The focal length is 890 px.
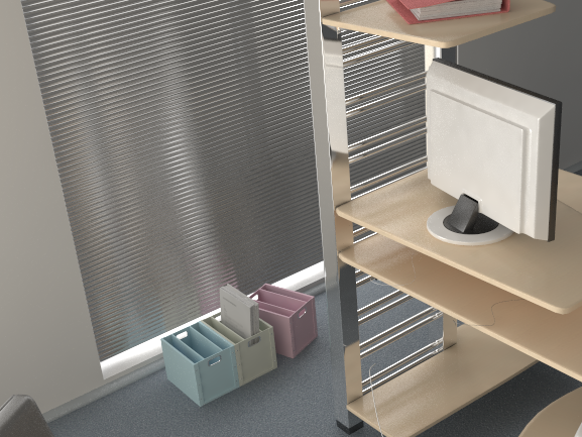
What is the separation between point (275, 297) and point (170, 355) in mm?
530

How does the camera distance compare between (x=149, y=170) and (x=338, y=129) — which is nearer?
(x=338, y=129)

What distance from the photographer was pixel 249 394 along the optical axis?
3414 mm

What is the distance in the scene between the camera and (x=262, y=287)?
376 centimetres

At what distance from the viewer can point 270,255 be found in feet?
12.9

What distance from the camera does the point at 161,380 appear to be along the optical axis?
3.53 meters

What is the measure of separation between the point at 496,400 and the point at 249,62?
5.21 feet

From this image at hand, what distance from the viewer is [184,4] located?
10.8ft

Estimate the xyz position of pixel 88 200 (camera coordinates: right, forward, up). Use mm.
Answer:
(-752, 3279, 68)

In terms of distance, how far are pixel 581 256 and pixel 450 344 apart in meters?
1.07

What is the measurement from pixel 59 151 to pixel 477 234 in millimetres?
1512

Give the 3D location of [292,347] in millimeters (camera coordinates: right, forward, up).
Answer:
(3, 3584, -518)

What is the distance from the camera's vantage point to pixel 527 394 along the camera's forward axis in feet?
10.8

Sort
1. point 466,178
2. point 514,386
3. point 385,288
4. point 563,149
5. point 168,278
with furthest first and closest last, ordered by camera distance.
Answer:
point 563,149
point 385,288
point 168,278
point 514,386
point 466,178

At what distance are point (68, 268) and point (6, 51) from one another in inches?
32.4

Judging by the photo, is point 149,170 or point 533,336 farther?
point 149,170

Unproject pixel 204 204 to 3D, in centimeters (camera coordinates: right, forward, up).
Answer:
(-35, 362, 6)

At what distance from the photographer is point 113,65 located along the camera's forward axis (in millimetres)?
3184

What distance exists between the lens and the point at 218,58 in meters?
3.45

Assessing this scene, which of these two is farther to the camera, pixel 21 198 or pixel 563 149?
pixel 563 149

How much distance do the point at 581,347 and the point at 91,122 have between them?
72.3 inches

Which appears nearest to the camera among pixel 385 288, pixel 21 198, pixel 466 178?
pixel 466 178

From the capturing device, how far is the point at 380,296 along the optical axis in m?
3.99
